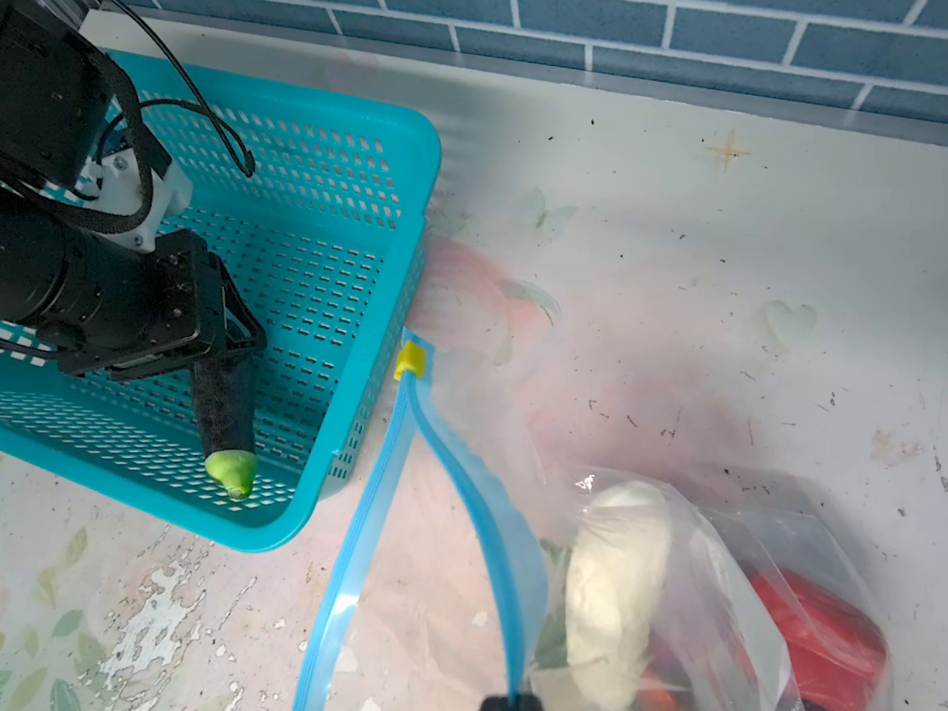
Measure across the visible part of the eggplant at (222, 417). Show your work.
Real size ≈ 7.8 cm
Edges: (222, 357), (223, 487)
Size in pixels = √((223 − 222)² + (487 − 357)²) = 130 px
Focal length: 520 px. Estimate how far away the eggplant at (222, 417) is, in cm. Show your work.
Depth = focal length × real size / size in pixels = 520 × 7.8 / 130 = 31.2 cm
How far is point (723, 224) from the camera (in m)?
0.394
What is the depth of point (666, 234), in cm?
39.8
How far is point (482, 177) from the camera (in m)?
0.431
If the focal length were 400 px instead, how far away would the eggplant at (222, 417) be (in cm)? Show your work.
Depth = focal length × real size / size in pixels = 400 × 7.8 / 130 = 24.0 cm
